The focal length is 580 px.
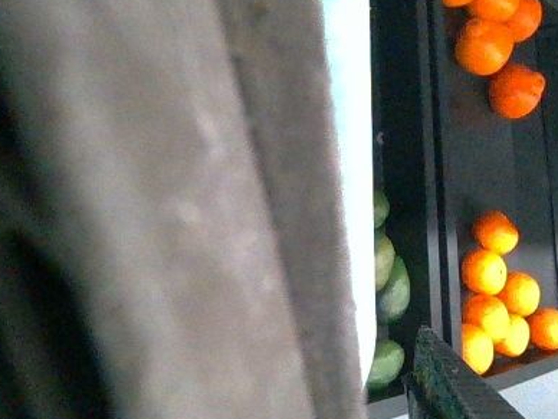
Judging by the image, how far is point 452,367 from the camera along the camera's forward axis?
82mm

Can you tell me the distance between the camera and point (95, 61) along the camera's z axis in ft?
0.25

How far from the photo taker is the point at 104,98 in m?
0.08

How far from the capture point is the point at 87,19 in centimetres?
7.7

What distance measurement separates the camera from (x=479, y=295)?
81.7cm

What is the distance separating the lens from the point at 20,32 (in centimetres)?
7.5

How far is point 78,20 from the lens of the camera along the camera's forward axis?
0.08 metres

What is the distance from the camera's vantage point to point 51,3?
75mm

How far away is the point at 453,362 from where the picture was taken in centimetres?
8.4
